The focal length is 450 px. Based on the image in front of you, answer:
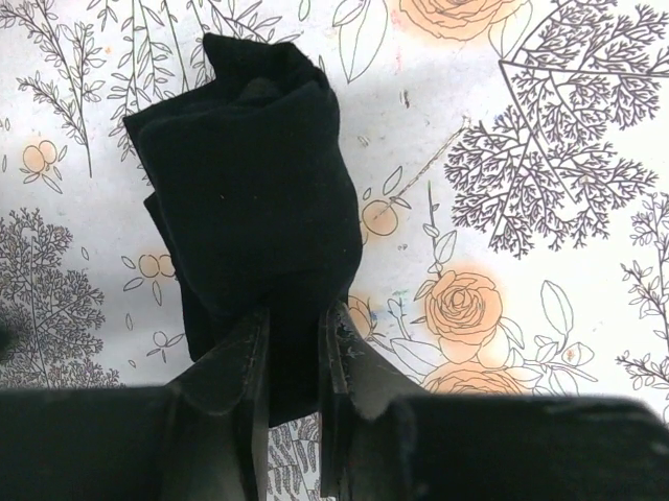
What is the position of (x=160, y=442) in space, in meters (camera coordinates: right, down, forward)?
(-0.014, 0.016, 0.035)

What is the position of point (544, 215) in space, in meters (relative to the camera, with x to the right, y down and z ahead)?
(0.067, -0.011, 0.147)

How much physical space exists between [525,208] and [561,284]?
1.14 inches

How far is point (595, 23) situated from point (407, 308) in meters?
0.102

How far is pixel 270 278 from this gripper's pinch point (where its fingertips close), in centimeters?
3.5

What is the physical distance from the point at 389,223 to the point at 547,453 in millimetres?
125

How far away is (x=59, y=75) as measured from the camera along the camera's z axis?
0.516 feet

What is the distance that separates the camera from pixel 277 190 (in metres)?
0.107

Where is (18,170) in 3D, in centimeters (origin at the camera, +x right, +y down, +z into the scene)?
(-12.5, -3.2, 17.0)

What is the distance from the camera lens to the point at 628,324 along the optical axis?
0.499 feet

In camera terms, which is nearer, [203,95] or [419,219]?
[203,95]

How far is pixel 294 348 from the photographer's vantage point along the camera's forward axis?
4.79 inches

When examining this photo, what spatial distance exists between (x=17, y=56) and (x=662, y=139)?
0.217 m

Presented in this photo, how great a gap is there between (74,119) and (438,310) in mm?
150

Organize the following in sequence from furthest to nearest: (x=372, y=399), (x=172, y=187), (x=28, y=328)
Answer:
(x=28, y=328), (x=172, y=187), (x=372, y=399)

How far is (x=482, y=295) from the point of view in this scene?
0.514 ft

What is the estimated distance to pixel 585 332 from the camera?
15.5cm

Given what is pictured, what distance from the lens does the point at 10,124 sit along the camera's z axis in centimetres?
16.5

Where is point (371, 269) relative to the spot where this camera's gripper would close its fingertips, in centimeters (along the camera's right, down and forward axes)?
(2.4, -1.3, 1.1)

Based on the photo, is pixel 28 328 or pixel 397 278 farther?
pixel 28 328

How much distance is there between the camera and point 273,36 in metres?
0.144

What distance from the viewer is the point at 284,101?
0.338 ft

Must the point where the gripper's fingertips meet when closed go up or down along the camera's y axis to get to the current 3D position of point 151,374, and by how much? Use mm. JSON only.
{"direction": "down", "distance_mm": 33}

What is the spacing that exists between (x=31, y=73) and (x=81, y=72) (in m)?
0.021

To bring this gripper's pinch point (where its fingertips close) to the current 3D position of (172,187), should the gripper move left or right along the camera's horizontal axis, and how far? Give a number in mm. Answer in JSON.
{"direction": "left", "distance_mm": 27}

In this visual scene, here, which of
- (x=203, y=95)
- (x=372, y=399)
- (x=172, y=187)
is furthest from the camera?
(x=203, y=95)
